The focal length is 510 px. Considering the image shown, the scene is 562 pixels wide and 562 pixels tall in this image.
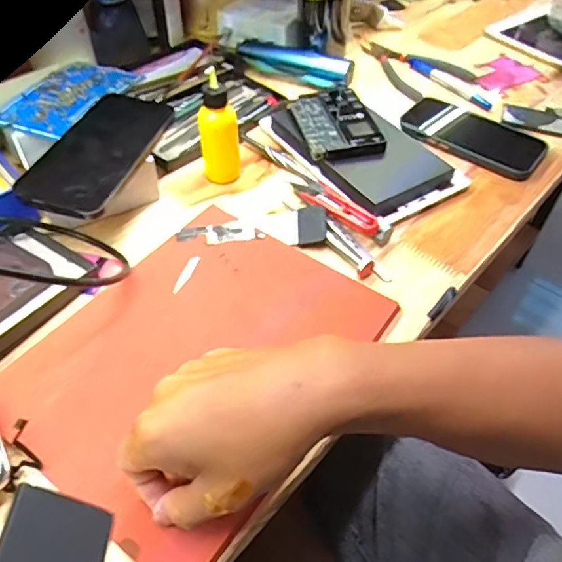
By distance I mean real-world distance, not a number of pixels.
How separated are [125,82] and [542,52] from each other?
0.488 meters

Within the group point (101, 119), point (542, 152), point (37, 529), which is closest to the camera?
point (37, 529)

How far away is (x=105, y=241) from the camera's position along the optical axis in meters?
0.439

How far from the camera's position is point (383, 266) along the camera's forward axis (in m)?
0.431

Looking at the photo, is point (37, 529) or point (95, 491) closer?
point (37, 529)

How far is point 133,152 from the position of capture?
1.436ft

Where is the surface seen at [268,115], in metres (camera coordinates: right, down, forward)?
(-0.014, -0.177, 0.546)

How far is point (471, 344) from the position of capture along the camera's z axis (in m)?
0.293

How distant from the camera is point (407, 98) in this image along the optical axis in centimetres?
58.7

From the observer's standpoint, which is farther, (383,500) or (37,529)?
(383,500)

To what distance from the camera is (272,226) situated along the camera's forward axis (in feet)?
1.475

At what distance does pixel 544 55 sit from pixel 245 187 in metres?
0.405

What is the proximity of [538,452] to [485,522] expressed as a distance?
189mm

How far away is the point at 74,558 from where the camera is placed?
0.652ft

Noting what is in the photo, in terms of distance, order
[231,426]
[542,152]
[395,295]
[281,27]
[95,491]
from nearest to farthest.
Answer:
[231,426] < [95,491] < [395,295] < [542,152] < [281,27]

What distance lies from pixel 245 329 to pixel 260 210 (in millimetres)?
124

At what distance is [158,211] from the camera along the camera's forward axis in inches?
18.25

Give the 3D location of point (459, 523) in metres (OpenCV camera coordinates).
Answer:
(0.159, 0.216, 0.454)

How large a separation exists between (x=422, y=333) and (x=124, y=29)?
0.486 meters

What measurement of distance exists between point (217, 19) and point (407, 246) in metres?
0.404

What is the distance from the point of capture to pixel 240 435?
239 mm

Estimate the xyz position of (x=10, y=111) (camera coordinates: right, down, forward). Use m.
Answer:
(-0.254, -0.159, 0.478)

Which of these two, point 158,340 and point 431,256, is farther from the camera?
point 431,256
